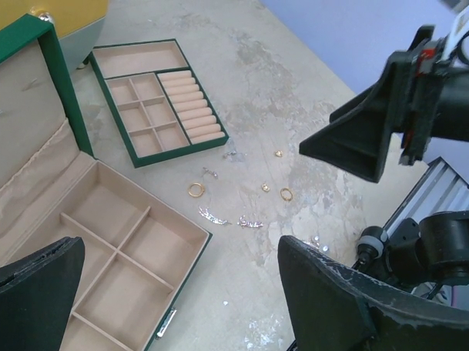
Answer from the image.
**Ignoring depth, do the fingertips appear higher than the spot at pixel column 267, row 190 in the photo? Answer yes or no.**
no

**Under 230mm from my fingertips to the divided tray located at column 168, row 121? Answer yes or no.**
no

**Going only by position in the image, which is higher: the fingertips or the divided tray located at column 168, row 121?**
the divided tray located at column 168, row 121

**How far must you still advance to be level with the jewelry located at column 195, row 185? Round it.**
10in

